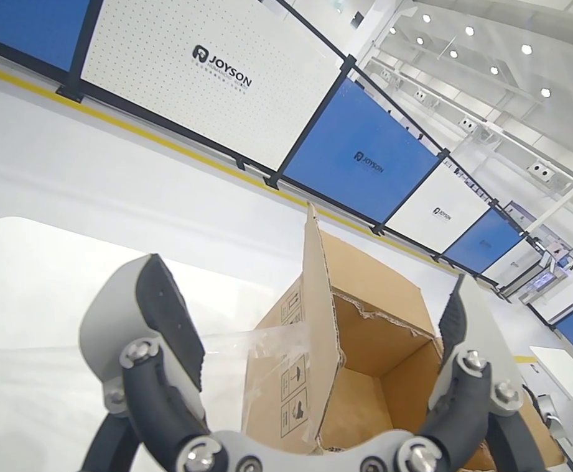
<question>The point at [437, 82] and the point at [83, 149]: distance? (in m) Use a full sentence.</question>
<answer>Between the point at [437, 82] and the point at [83, 149], the distance is 8.96 meters.</answer>
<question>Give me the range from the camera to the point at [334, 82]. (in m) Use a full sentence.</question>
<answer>As far as I can tell, the point at [334, 82] is 2.28 meters from the camera.</answer>
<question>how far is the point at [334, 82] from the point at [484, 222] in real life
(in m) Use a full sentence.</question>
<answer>The distance from the point at [484, 222] to the point at [334, 82] is 2.88 meters.</answer>
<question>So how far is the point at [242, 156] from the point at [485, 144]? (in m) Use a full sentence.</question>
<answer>The point at [242, 156] and the point at [485, 144] sit about 7.21 meters from each other.</answer>
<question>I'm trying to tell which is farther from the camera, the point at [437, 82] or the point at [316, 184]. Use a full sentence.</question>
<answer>Between the point at [437, 82] and the point at [316, 184], the greater distance from the camera belongs to the point at [437, 82].</answer>
